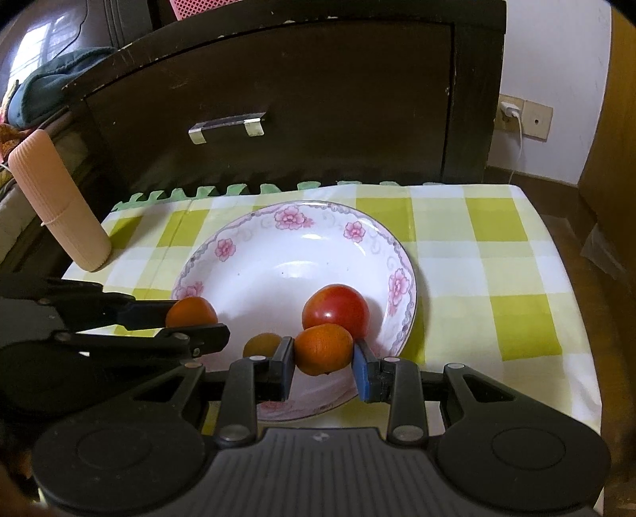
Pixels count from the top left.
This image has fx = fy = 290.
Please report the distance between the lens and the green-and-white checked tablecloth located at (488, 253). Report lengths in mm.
Roughly 231 mm.
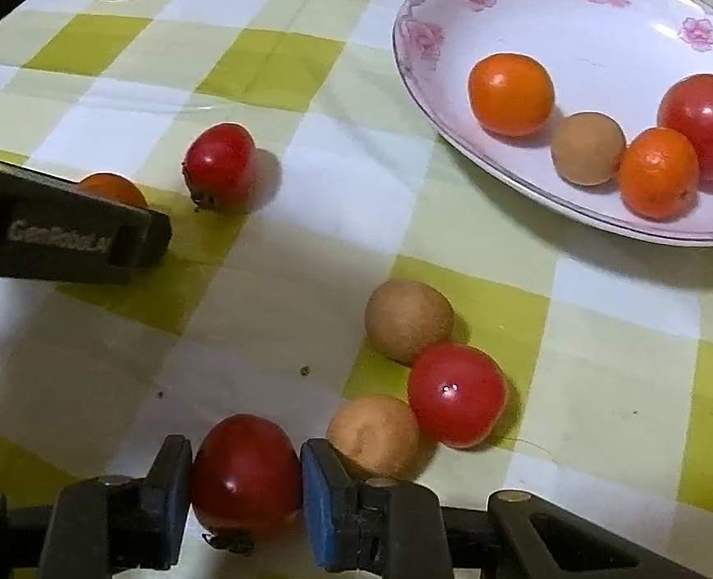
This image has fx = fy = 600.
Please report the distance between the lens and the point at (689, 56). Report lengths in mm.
Roughly 254 mm.
